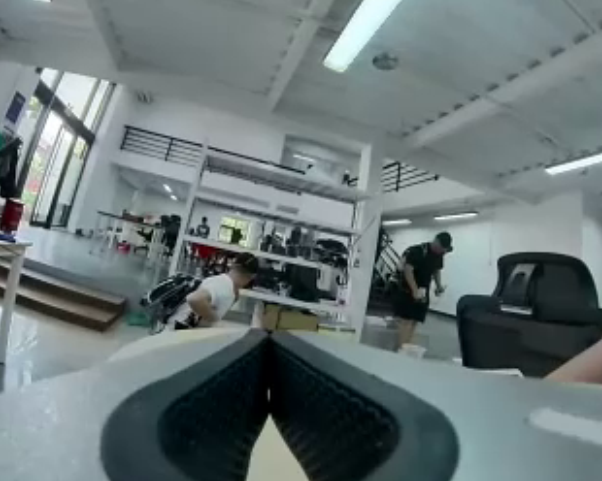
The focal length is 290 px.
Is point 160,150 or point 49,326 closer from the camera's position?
point 49,326

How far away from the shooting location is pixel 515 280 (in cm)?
70.2

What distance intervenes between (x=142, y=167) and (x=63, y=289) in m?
3.007

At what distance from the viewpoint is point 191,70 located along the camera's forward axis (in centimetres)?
279.1

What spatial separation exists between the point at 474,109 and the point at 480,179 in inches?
76.15

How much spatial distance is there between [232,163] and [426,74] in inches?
80.69

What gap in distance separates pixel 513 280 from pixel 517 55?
7.438ft

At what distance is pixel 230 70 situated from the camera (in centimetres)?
272.9

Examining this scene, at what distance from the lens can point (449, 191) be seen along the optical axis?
4.871 metres

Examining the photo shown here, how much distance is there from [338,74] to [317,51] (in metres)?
0.395

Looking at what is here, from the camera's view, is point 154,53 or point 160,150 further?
point 160,150

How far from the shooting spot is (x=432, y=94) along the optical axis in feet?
8.683

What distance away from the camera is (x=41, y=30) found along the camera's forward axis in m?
2.013

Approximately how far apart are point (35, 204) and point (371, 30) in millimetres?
5830

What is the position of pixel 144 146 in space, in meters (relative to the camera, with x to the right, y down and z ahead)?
(-2.799, -1.632, 4.573)

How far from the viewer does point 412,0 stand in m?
1.561

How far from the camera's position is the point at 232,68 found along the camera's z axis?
2700 mm

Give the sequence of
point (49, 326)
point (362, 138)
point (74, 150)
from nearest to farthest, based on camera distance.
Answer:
point (49, 326)
point (362, 138)
point (74, 150)

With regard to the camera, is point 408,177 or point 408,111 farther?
point 408,177

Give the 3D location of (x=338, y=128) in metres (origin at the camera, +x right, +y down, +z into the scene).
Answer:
(0.495, -1.372, 3.454)

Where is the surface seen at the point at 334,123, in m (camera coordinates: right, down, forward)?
(0.448, -1.443, 3.434)

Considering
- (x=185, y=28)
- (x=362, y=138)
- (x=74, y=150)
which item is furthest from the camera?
(x=74, y=150)

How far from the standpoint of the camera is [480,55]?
1.936 meters
